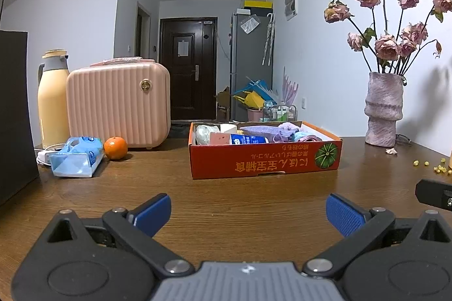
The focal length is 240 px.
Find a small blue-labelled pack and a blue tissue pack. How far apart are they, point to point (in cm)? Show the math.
Small blue-labelled pack: at (247, 140), depth: about 49.9 cm
Blue tissue pack: at (76, 161), depth: about 41.4 cm
Gap across the image: about 35.9 cm
Depth gap = 49.9 - 41.4 = 8.5 cm
Total distance = sqrt(gap across the image^2 + depth gap^2) = sqrt(35.9^2 + 8.5^2) = 36.9 cm
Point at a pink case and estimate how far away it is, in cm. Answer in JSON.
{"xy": [119, 105], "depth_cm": 57.7}
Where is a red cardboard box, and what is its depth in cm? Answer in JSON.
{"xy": [265, 164], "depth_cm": 48.5}
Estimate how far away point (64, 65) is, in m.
0.573
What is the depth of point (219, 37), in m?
4.613
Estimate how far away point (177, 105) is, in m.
4.838
